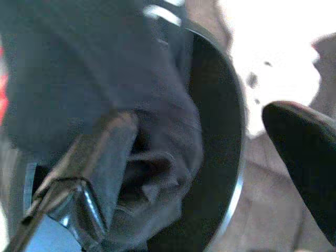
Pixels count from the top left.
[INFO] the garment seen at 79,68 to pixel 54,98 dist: 1.7cm
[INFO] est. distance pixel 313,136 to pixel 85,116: 8.9cm
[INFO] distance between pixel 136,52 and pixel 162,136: 5.0cm
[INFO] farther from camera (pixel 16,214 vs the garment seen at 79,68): pixel 16,214
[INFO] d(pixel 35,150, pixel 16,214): 5.3cm
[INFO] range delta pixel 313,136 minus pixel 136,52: -3.0cm
